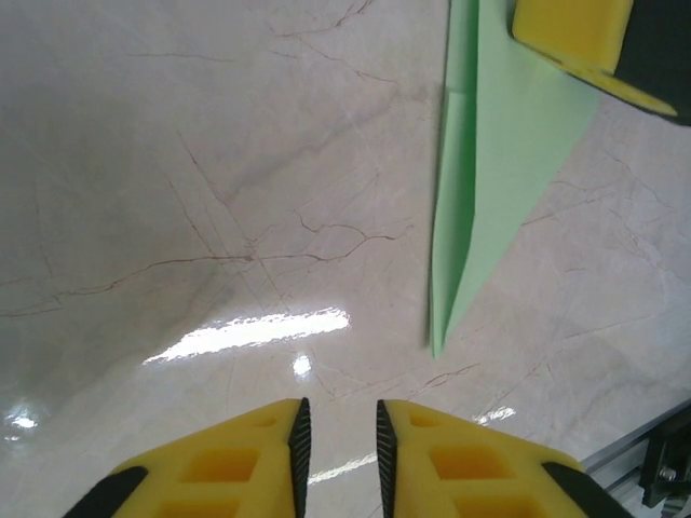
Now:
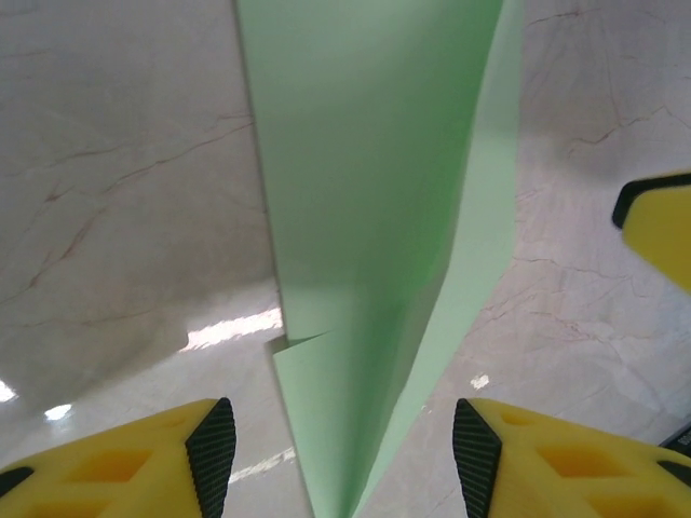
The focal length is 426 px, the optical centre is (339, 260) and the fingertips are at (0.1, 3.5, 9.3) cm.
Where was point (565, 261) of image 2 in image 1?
[635, 171]
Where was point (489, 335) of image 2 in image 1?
[582, 216]
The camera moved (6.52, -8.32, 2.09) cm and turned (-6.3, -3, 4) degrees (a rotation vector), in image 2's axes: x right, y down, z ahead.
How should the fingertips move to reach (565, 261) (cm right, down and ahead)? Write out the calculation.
In image 1: (635, 171)
Lens distortion: small
Corrected for the turn = (635, 171) rotated by (6.3, 3, -4) degrees = (671, 93)
Disparity in y = 93 - 261 = -168 px
Pixels from centre = 93 - 260 = -167 px
Depth = (focal length * move down - pixels from centre * move ahead) / disparity = (426 * (-8.32) - (-167) * 2.09) / (-168) = (-3544.32 - (-349.03)) / (-168) = -3195.29 / (-168) = 19.0 cm
Right of the camera = (x - centre x) * depth / focal length = (565 - 339) * 19.0 / 426 = 10.1 cm
Down from the camera = (y - centre y) * depth / focal length = (261 - 260) * 19.0 / 426 = 0.0 cm
From the fingertips = (right, down, depth) - fingertips = (10.1, 0.0, 19.0) - (0.1, 3.5, 9.3) = (10.0, -3.5, 9.7) cm
Is that point where the fingertips would close? no
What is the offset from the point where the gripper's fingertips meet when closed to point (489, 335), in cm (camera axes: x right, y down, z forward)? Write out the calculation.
In image 1: (582, 216)
Lens distortion: small
Corrected for the turn = (582, 216) rotated by (6.3, 3, -4) degrees = (612, 147)
Disparity in y = 147 - 335 = -188 px
Pixels from centre = 147 - 260 = -113 px
Depth = (focal length * move down - pixels from centre * move ahead) / disparity = (426 * (-8.32) - (-113) * 2.09) / (-188) = (-3544.32 - (-236.17)) / (-188) = -3308.15 / (-188) = 17.6 cm
Right of the camera = (x - centre x) * depth / focal length = (489 - 339) * 17.6 / 426 = 6.2 cm
Down from the camera = (y - centre y) * depth / focal length = (335 - 260) * 17.6 / 426 = 3.1 cm
From the fingertips = (right, down, depth) - fingertips = (6.2, 3.1, 17.6) - (0.1, 3.5, 9.3) = (6.1, -0.4, 8.3) cm
Is that point where the fingertips would close? no
